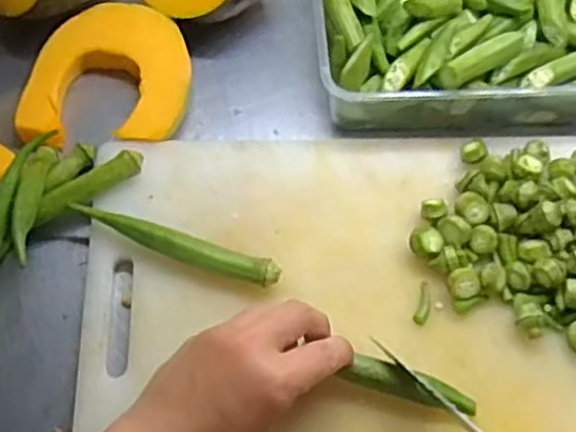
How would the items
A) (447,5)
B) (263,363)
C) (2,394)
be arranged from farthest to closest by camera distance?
(447,5) > (2,394) > (263,363)

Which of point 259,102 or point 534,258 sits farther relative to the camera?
point 259,102

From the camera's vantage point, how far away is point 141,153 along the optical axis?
1.672 feet

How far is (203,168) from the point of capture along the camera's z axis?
512 mm

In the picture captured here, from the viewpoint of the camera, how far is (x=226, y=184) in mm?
508

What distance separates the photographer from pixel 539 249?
488mm

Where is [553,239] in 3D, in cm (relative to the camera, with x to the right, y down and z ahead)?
(16.6, 1.4, 48.8)

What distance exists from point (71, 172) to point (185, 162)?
80 millimetres

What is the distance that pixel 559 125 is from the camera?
56.1cm

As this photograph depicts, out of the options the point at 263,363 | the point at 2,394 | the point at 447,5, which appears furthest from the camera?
the point at 447,5

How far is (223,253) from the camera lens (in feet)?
1.545

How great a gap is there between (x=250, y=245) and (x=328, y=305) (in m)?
0.063

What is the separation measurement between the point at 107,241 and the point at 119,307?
0.144ft

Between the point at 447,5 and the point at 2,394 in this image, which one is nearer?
the point at 2,394

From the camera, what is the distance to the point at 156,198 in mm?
499

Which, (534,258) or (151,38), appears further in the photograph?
(151,38)

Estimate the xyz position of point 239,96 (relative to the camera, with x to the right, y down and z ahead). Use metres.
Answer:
(-0.036, -0.090, 0.557)

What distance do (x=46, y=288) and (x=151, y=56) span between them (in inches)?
7.11

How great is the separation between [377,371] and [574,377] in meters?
0.120

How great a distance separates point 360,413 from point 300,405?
36 mm

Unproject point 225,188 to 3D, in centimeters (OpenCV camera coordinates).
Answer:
(-4.2, -1.9, 50.5)

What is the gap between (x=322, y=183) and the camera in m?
0.511

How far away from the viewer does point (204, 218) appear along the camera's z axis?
49.4 cm
